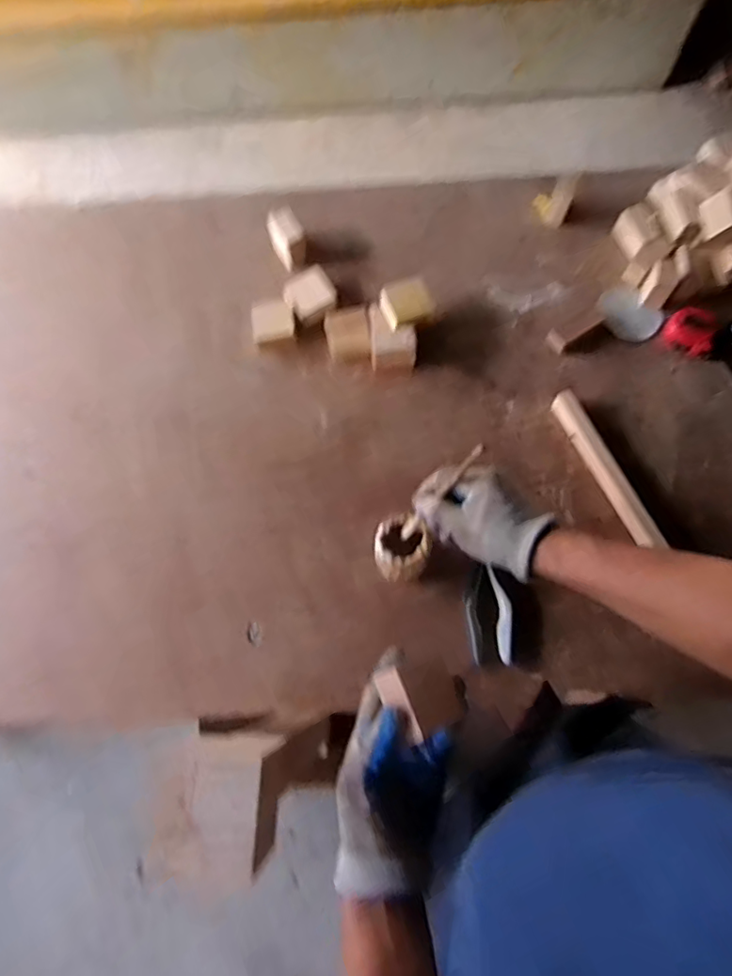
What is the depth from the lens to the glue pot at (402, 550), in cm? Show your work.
Edge pixels: (403, 514), (403, 582)
True size parallel to the image plane ~ 8.6 cm
Apparent size = 582 - 514 = 68 px
Focal length ~ 560 px
Distance from the camera = focal length * true size / apparent size = 560 * 8.6 / 68 = 70.8 cm
